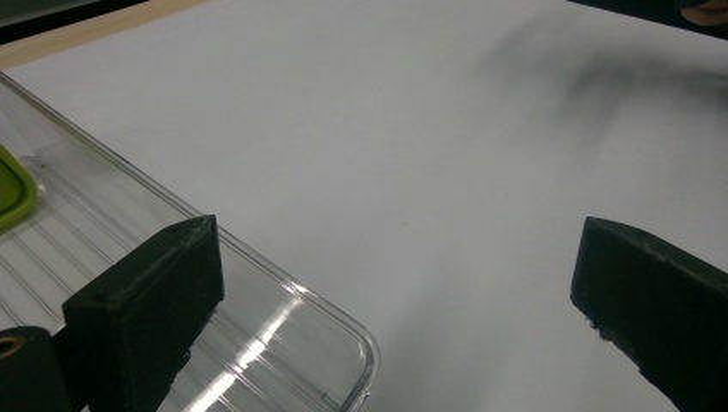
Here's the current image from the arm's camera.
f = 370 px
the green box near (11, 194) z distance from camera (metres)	0.196
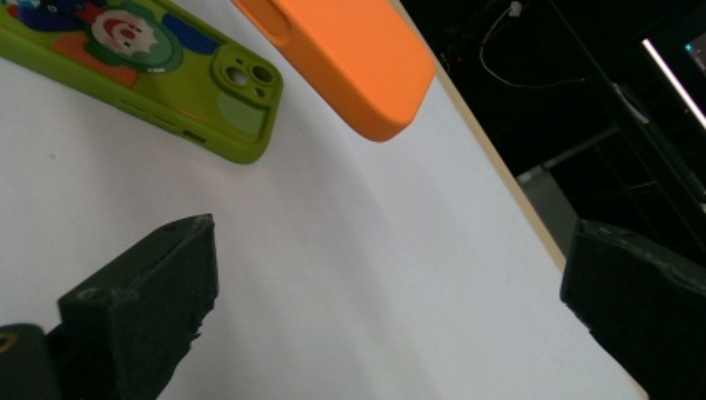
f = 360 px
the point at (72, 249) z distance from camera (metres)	0.129
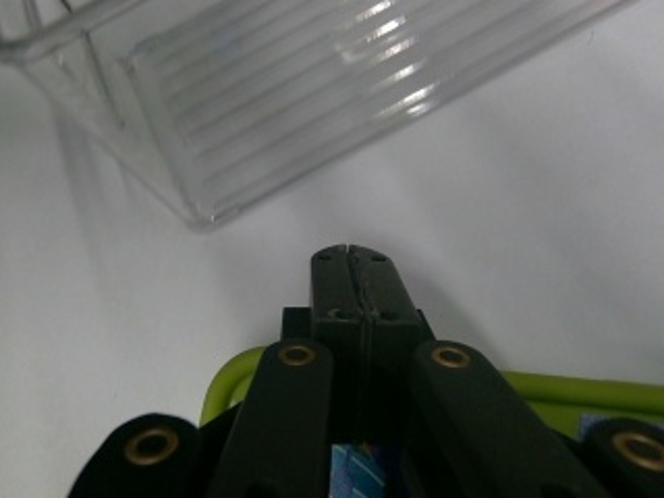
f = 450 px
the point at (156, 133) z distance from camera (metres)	0.158
